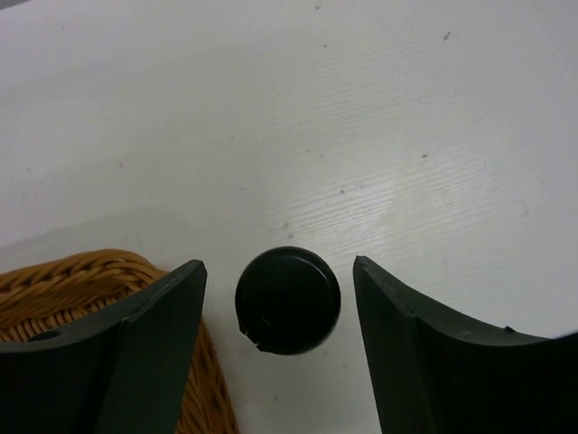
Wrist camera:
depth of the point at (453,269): 23.0 centimetres
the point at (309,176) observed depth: 24.7 centimetres
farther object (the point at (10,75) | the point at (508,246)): the point at (10,75)
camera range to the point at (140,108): 26.7 centimetres
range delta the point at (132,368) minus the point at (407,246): -15.4 centimetres
